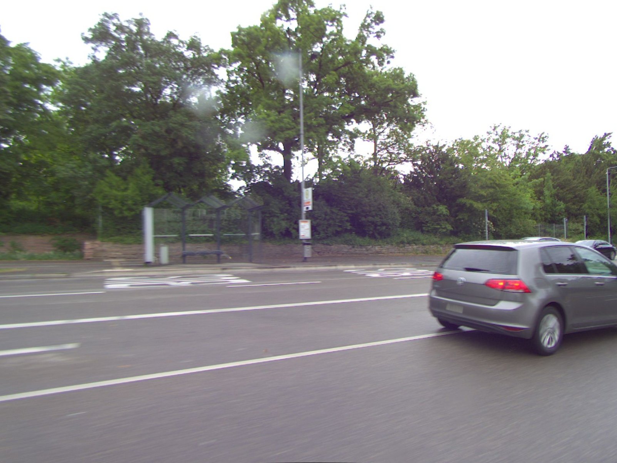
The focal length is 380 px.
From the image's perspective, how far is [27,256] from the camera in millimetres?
18114

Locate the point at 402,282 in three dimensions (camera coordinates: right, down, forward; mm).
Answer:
(1163, 601, 4634)

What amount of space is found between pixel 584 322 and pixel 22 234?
2474 centimetres

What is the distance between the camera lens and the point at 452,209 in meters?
30.9

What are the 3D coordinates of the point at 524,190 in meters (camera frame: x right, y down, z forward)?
(19.45, -3.59, 33.75)

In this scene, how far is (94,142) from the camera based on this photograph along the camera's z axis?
2114 cm

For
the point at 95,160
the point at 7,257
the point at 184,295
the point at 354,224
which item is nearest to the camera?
the point at 184,295

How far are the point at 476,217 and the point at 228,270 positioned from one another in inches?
1075

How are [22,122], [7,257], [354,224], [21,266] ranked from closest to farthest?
[21,266] < [7,257] < [22,122] < [354,224]

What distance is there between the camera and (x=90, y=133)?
19.9 m

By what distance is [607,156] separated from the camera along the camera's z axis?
1642 inches

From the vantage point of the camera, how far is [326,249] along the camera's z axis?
2474 centimetres

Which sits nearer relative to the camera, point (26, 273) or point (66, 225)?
point (26, 273)

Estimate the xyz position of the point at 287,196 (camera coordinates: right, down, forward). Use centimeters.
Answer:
(-137, -223, 2550)

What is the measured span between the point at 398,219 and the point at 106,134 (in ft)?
67.4

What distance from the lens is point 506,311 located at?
14.8 ft

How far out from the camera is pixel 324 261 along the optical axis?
16951 millimetres

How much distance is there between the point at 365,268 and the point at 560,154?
43.3 meters

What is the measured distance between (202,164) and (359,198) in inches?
465

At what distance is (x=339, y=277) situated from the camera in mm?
12774

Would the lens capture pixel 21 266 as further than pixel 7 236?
No

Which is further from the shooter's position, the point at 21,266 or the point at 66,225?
the point at 66,225

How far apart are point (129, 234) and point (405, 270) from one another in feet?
60.2
